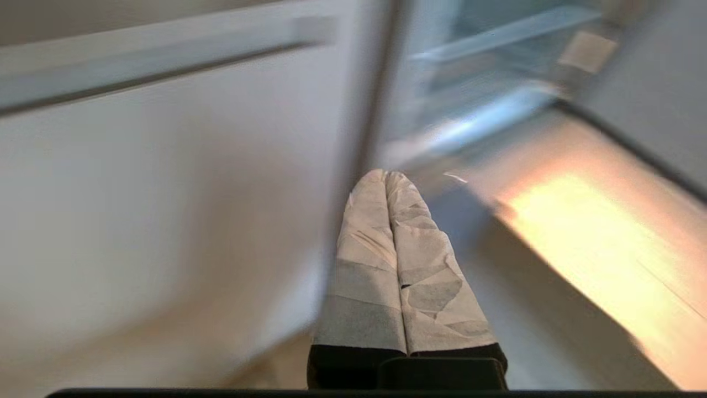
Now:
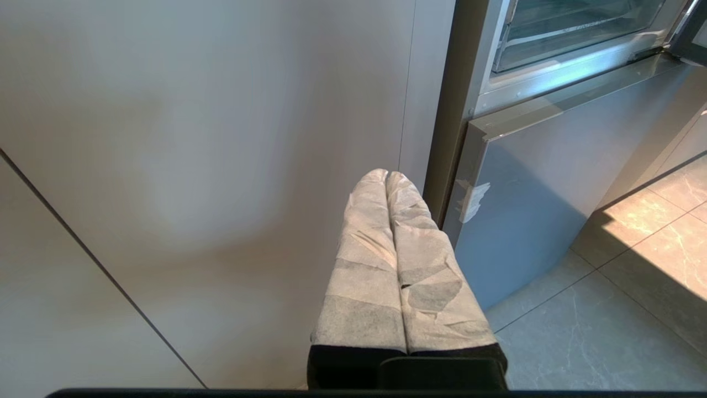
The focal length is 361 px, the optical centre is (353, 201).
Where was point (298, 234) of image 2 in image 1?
[199, 302]
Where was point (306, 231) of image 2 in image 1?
[208, 298]
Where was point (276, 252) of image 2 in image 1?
[177, 321]
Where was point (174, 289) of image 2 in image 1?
[62, 381]
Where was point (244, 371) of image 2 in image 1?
out of view
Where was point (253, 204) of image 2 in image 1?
[146, 297]
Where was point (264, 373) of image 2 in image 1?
out of view
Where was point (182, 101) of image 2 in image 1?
[43, 250]
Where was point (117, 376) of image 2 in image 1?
out of view
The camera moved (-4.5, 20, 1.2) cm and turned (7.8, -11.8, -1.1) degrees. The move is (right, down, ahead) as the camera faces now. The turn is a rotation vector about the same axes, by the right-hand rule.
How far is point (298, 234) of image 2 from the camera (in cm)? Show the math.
Same point in image 1: (199, 302)
Lens distortion: small
Corrected for the turn = (199, 302) rotated by (-7.8, 11.8, 1.1) degrees = (274, 347)
Parallax in y = 347 - 234 = 113 px
Pixels from centre = 347 - 201 = 146 px
Depth = (focal length * move down - pixels from centre * move ahead) / parallax = (361 * 20 - 146 * 1.2) / 113 = (7220 - 175.2) / 113 = 7044.8 / 113 = 62.3 cm
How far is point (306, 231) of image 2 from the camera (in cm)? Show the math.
Same point in image 1: (208, 298)
Lens distortion: small
Corrected for the turn = (208, 298) rotated by (-7.8, 11.8, 1.1) degrees = (282, 343)
Parallax in y = 343 - 231 = 112 px
Pixels from centre = 343 - 201 = 142 px
Depth = (focal length * move down - pixels from centre * move ahead) / parallax = (361 * 20 - 142 * 1.2) / 112 = (7220 - 170.4) / 112 = 7049.6 / 112 = 62.9 cm
